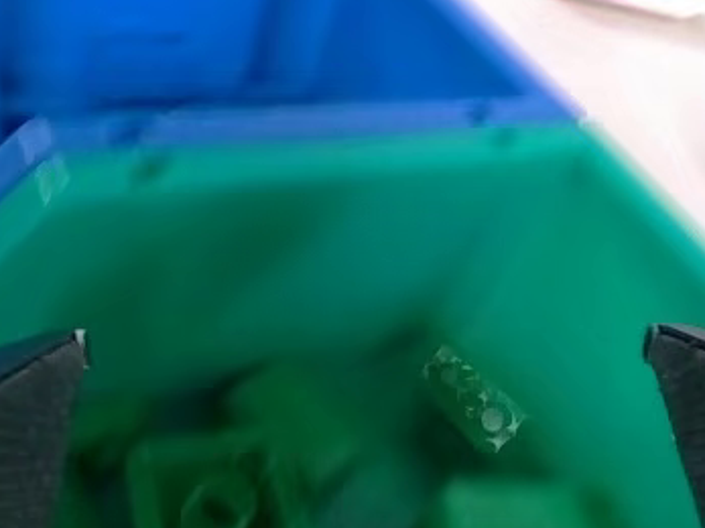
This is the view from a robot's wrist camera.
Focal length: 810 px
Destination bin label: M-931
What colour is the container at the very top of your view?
Blue.
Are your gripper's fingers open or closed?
They are open, with a wide gap between them.
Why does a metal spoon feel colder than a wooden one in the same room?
Metal conducts heat away from your hand faster than wood does, so it feels colder even at the same temperature.
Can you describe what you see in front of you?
I'm looking down into a green container with some blurry green objects at the bottom, including a small piece with round marks on it. A blue container sits just beyond it, and there is a pale surface at the upper right. The dark tips of my gripper show at the left and right edges.
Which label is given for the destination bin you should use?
The destination bin's label is M-931.
How much further from the lens than the surface at column 220, row 159 is the surface at column 462, row 222? Round it.
approx. 5 cm
How far into the scene is the small green brick @ column 474, row 392, counting from the camera? Round it.
approx. 23 cm
